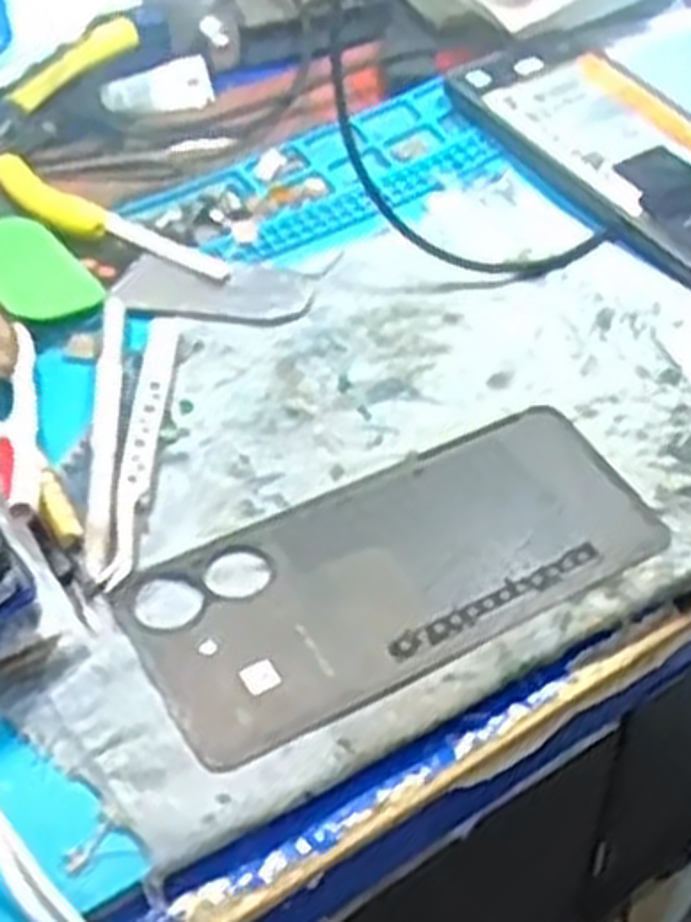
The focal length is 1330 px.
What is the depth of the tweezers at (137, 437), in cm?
43.7
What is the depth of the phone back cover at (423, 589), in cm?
41.4
